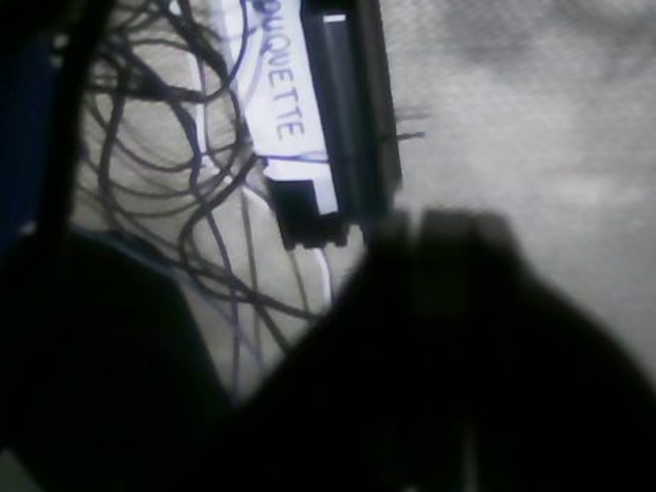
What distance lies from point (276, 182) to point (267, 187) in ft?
0.098

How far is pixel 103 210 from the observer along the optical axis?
835 millimetres

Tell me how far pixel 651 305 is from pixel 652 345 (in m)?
0.055

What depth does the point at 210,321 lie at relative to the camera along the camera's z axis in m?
0.893

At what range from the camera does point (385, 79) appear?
698 millimetres

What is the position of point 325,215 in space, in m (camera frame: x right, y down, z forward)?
(0.001, -0.028, 0.759)

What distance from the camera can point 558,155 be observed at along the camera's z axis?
705mm

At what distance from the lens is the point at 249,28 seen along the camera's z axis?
2.207 ft

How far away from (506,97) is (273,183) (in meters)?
0.233

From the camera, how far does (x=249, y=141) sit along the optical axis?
29.83 inches

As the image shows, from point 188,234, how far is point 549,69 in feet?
1.309

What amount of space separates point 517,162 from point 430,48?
5.26 inches

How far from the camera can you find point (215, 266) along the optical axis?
0.850 m

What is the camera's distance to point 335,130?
0.705 meters

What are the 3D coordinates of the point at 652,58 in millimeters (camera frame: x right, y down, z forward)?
(281, -163, 646)

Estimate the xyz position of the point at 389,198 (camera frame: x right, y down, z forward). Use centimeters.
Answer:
(6.3, -4.5, 75.7)

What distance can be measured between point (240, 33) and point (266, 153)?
4.36 inches

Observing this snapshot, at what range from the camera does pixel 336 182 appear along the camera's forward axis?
73.6 cm
